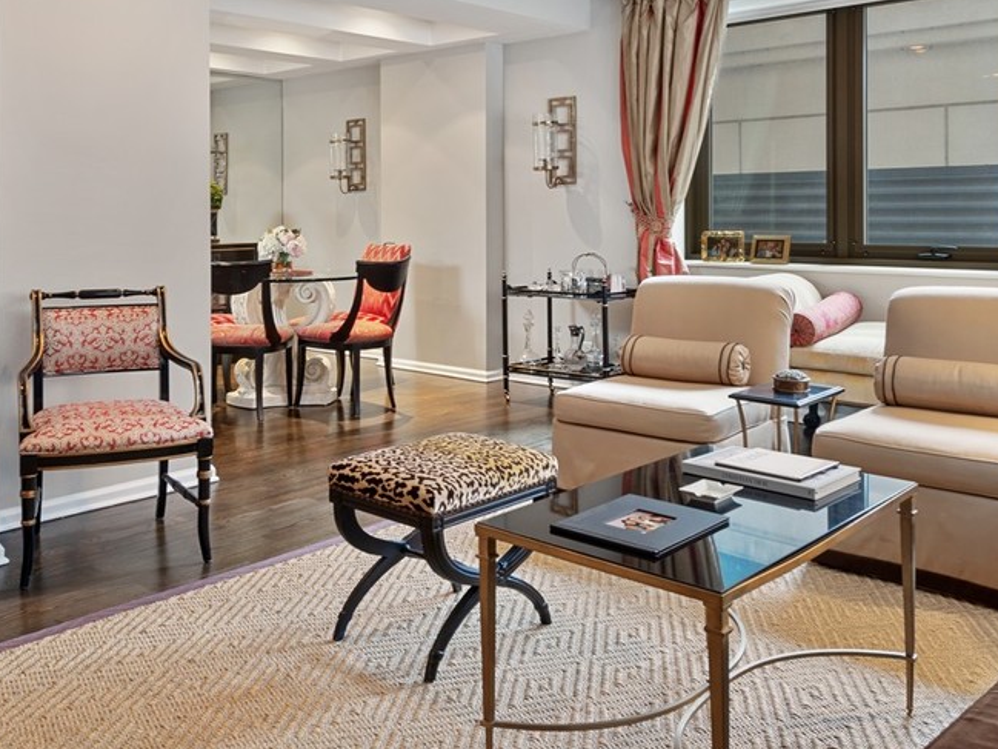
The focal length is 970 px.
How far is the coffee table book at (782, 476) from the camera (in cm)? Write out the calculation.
Opposite edges: (700, 454), (852, 490)
True size ≈ 35.8 cm
Size in the image = √((852 - 700)² + (490 - 454)²) = 156 px
Depth = focal length · true size / size in the image = 970 · 35.8 / 156 = 222.6 cm
